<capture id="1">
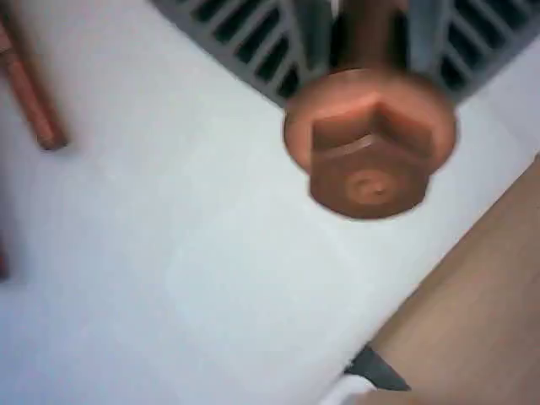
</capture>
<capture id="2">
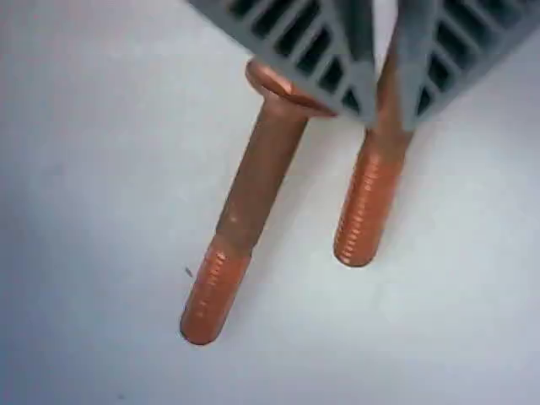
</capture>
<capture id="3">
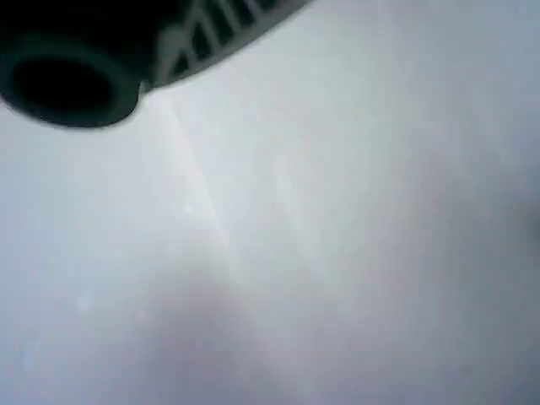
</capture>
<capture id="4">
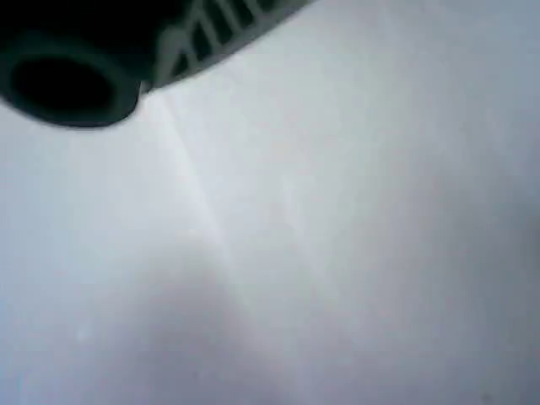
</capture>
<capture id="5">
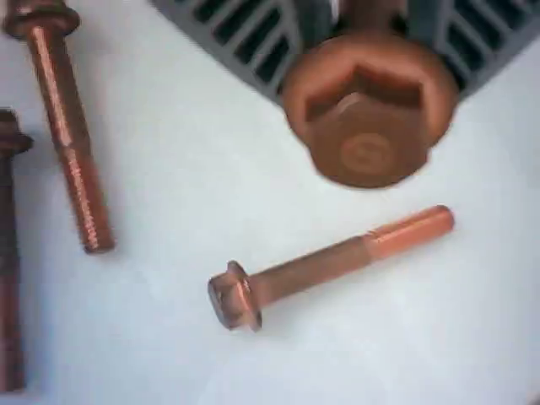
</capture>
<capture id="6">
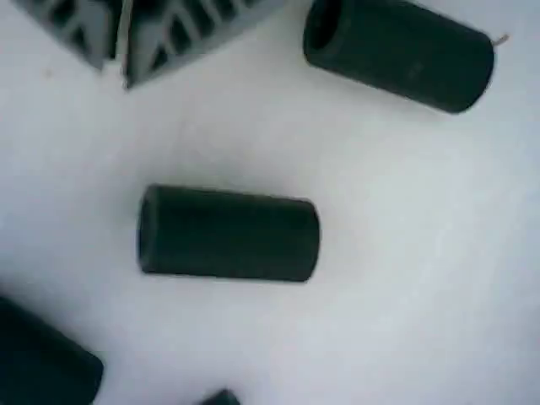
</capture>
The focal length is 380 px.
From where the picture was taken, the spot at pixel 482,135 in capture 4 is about 182 mm away.
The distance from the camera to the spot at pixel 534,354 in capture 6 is 143 mm.
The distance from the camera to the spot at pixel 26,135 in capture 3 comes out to 203 mm.
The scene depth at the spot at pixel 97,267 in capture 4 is 232 mm.
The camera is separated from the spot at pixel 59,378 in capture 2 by 140 mm.
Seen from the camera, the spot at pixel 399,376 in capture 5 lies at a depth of 256 mm.
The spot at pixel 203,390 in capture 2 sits 147 mm from the camera.
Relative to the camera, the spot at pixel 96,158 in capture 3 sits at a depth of 209 mm.
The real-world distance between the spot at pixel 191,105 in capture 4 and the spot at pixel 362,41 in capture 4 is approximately 84 mm.
